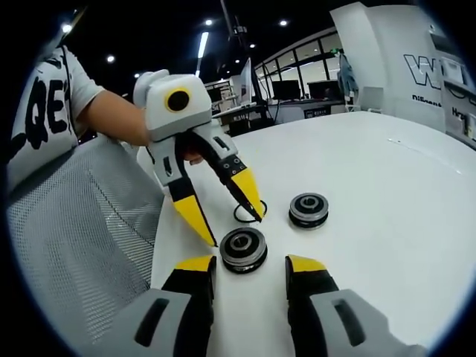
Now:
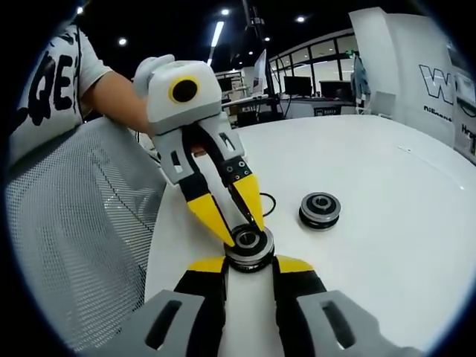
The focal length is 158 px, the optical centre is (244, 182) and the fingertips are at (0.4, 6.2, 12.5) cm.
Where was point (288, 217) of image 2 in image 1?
[278, 219]
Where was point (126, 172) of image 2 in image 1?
[123, 190]
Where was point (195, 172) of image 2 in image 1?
[183, 176]
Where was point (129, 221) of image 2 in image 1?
[131, 238]
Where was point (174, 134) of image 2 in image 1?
[168, 142]
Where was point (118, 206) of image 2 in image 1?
[120, 224]
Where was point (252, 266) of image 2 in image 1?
[247, 267]
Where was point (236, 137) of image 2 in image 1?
[229, 140]
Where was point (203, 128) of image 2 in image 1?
[197, 134]
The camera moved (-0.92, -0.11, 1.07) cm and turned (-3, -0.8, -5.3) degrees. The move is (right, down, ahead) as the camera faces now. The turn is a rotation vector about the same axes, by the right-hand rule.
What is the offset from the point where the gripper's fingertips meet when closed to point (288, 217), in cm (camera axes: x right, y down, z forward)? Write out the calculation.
Match in image 1: (278, 219)
Lens distortion: too large to triangulate
Depth by eye: about 16.2 cm
Right of the camera = (x - centre x) * depth / focal length = (288 - 244) * 16.2 / 158 = 4.5 cm
Down from the camera = (y - centre y) * depth / focal length = (217 - 182) * 16.2 / 158 = 3.6 cm
Offset = (right, down, depth) - fingertips = (4.5, 3.6, 16.2) - (0.4, 6.2, 12.5) = (4.1, -2.6, 3.7) cm
Would the fingertips close on that exact spot? no
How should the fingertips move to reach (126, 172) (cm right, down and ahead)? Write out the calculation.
Match in image 1: (123, 190)
Lens distortion: too large to triangulate
Depth by eye: about 20.3 cm
Right of the camera: about -19.3 cm
Down from the camera: about -1.6 cm
Offset = (right, down, depth) - fingertips = (-19.3, -1.6, 20.3) - (0.4, 6.2, 12.5) = (-19.7, -7.8, 7.8) cm
Would the fingertips close on that exact spot? no
